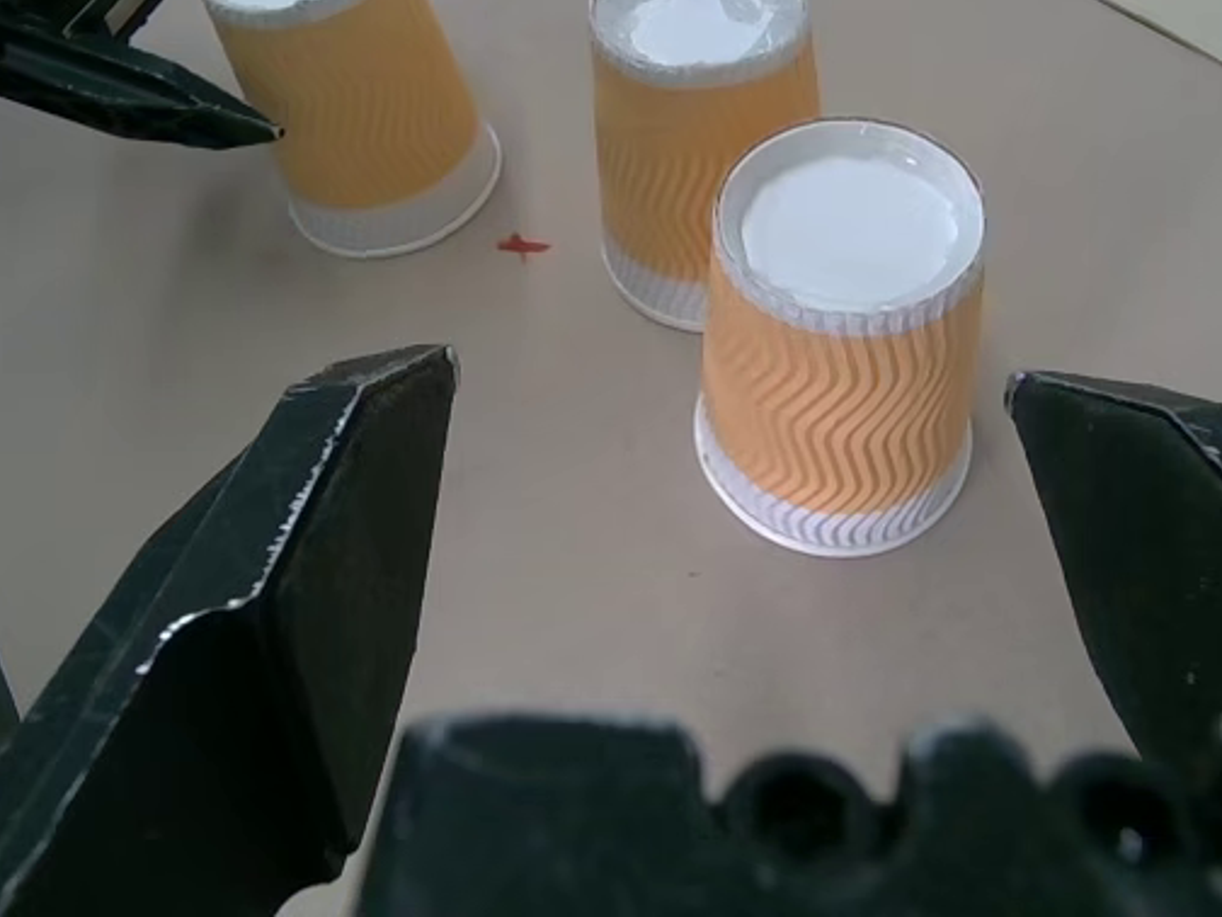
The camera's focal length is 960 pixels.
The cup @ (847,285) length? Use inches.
4.1in
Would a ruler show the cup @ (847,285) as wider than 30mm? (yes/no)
Yes
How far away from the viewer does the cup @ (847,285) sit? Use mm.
185mm
